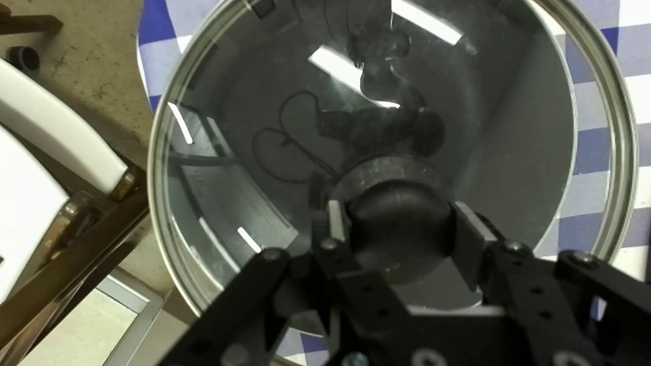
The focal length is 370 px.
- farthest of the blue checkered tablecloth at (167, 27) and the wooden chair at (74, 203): The wooden chair
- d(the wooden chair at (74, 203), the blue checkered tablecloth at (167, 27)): 0.32 metres
